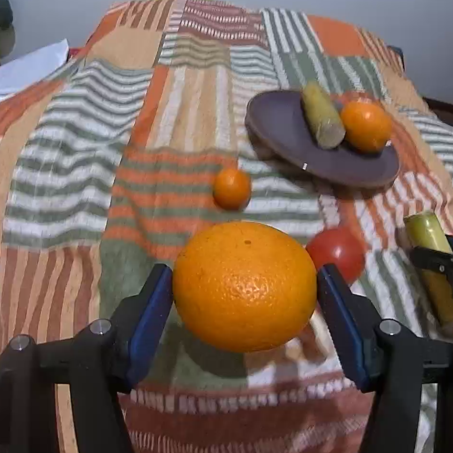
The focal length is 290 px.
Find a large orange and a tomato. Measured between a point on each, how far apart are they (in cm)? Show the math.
Large orange: at (242, 279), depth ≈ 10.2 cm
Tomato: at (335, 245), depth ≈ 20.4 cm
Difference in the image plane ≈ 6.6 cm
Depth difference = 20.4 - 10.2 = 10.2 cm
Total distance = √(difference in the image plane² + depth difference²) = √(6.6² + 10.2²) = 12.1 cm
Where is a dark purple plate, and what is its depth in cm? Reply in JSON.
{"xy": [274, 113], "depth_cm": 34.7}
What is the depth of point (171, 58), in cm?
41.7
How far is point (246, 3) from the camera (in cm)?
117.1
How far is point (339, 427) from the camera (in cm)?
13.2
